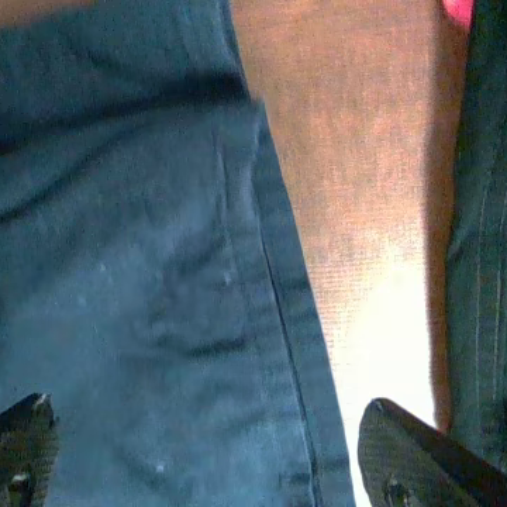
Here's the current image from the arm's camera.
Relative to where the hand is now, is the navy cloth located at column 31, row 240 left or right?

Left

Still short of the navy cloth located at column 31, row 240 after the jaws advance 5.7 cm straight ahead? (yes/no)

Yes

